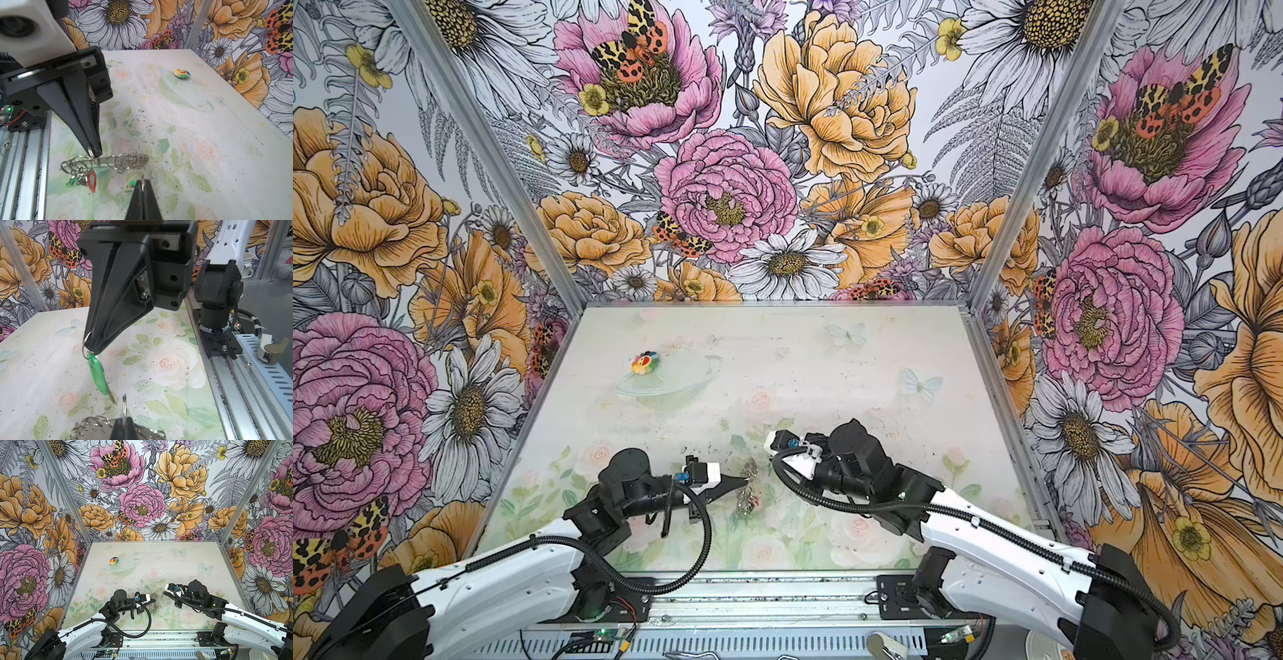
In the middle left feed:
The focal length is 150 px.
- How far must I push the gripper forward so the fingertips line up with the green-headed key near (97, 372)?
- 4.0 centimeters
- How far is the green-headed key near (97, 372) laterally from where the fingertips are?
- Left: 2.1 centimeters
